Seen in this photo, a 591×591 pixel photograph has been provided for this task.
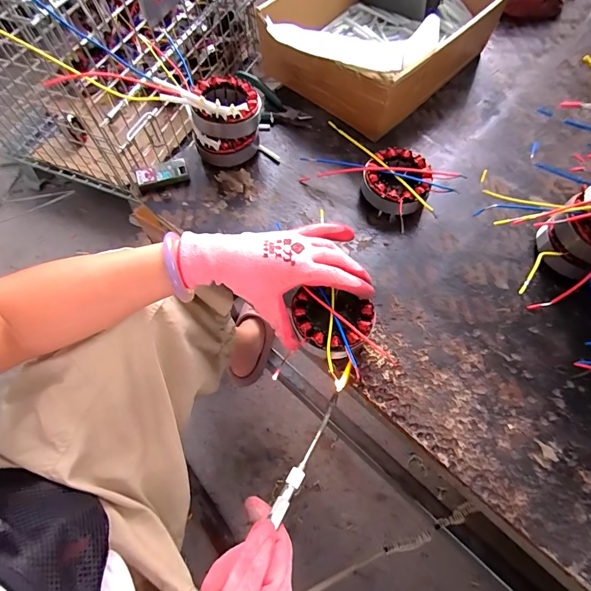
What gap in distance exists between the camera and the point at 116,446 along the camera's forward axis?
0.384 meters

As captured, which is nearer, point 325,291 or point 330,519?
point 325,291

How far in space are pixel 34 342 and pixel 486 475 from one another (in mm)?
430

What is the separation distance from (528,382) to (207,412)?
0.719 metres

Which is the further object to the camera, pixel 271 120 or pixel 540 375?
pixel 271 120

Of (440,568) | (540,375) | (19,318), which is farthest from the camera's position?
(440,568)

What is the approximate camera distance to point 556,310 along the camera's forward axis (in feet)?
1.338

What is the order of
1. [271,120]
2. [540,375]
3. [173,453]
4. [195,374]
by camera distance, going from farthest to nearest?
[271,120] → [195,374] → [173,453] → [540,375]

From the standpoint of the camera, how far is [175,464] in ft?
1.372

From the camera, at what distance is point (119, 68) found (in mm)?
877

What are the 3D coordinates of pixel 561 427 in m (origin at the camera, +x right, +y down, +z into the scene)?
(0.263, 0.131, 0.351)

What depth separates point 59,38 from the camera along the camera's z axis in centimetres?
68.9

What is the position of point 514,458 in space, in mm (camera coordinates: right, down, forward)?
(208, 155, 338)

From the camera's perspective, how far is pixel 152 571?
0.366 metres

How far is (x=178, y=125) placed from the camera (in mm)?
1080

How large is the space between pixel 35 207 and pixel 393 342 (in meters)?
1.305

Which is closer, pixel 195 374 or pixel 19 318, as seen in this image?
pixel 19 318

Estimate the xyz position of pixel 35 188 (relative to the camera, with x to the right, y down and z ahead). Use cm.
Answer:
(-89.6, -36.8, 124.3)

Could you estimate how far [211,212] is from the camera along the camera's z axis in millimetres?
465

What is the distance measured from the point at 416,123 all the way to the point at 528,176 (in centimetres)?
17.6

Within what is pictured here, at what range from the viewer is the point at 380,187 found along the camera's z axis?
0.445m

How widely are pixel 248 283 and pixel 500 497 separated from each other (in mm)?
304

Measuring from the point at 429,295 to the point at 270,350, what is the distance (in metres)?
0.452
